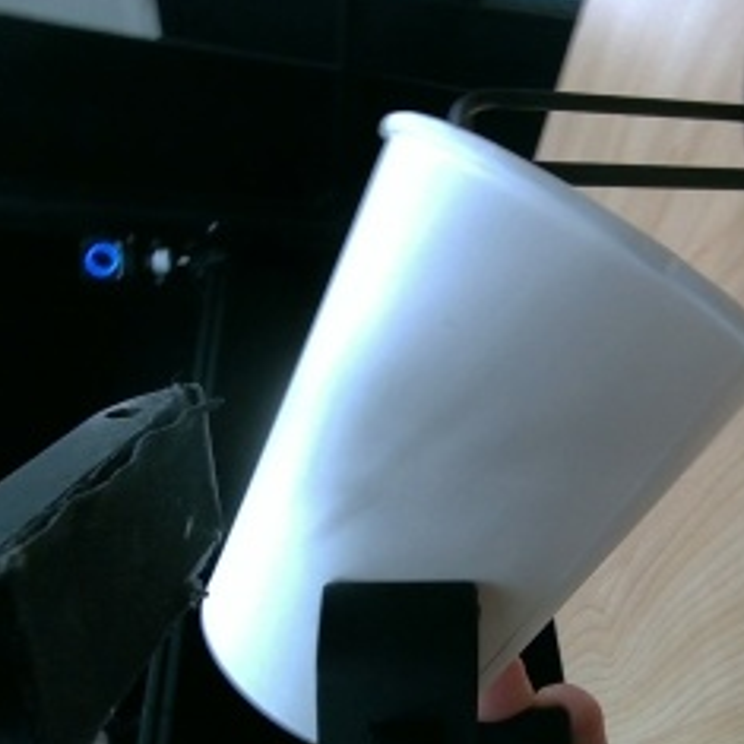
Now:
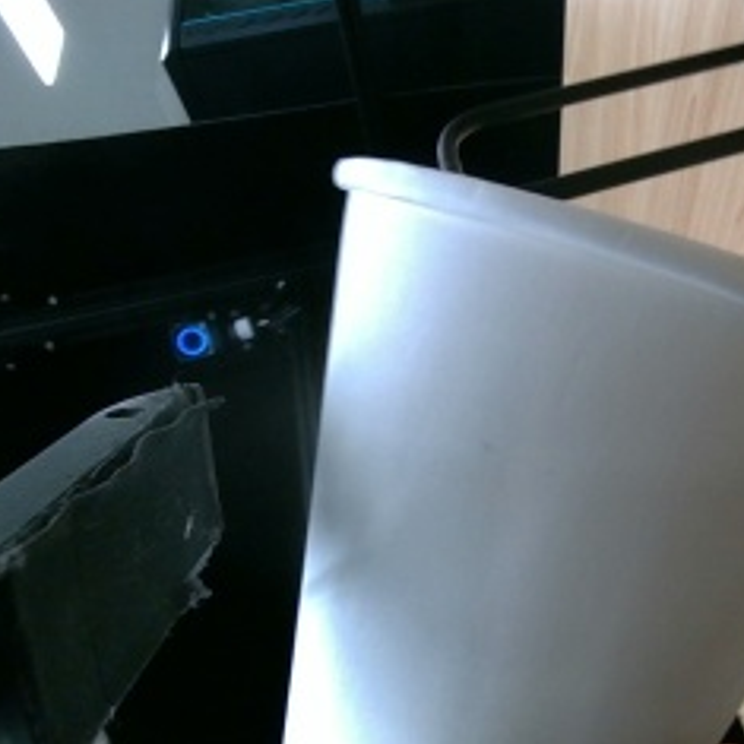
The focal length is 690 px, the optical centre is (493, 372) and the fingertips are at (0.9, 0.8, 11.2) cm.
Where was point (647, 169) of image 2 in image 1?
[625, 180]
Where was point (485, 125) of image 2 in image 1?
[503, 102]
